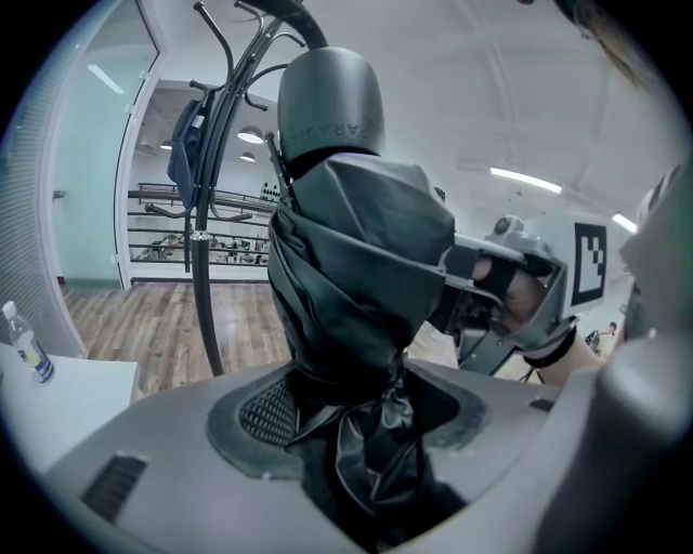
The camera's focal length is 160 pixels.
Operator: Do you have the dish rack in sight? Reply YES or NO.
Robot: NO
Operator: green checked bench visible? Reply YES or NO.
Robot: NO
Operator: Is a coat rack visible? Reply YES or NO.
Robot: YES
